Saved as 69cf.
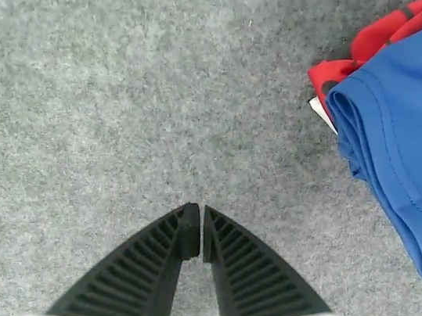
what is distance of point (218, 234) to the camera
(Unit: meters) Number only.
0.118
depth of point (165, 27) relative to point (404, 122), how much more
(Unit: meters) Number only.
0.038
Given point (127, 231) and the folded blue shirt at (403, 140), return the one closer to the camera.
folded blue shirt at (403, 140)
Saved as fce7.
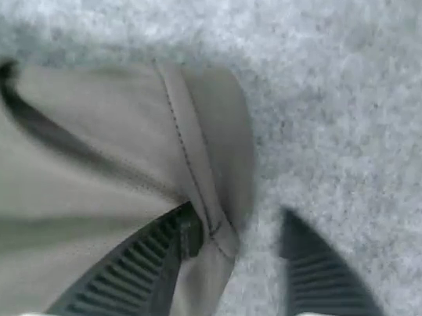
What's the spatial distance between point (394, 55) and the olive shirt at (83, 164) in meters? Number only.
0.120
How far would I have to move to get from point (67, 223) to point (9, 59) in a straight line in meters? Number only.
0.061
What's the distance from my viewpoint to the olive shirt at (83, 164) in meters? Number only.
0.126
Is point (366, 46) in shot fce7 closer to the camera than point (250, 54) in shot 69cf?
Yes
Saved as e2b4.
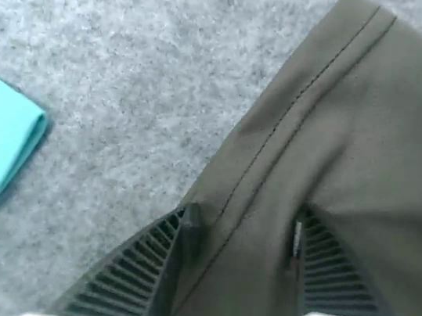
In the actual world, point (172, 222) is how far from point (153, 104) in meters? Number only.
0.048
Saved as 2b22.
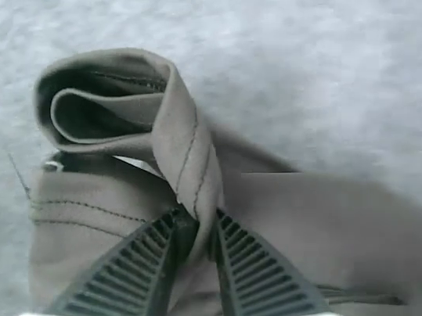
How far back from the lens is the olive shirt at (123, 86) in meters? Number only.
0.150
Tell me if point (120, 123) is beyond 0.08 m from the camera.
Yes
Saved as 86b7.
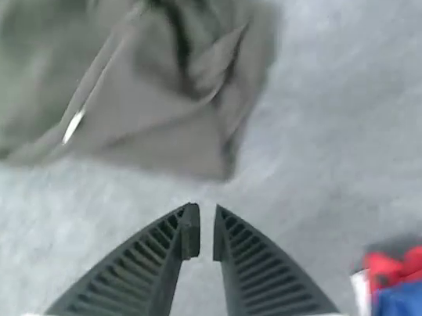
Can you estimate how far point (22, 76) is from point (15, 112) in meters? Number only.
0.025
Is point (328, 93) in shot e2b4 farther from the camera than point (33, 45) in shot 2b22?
No
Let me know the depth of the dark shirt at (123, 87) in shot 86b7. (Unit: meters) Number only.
0.250
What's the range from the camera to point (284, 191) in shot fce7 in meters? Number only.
0.141
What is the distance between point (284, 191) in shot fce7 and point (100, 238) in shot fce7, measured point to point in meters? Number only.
0.073
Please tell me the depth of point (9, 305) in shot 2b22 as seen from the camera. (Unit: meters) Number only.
0.222
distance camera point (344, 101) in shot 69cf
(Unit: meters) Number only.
0.178
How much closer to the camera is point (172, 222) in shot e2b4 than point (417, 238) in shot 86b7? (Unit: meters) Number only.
0.159
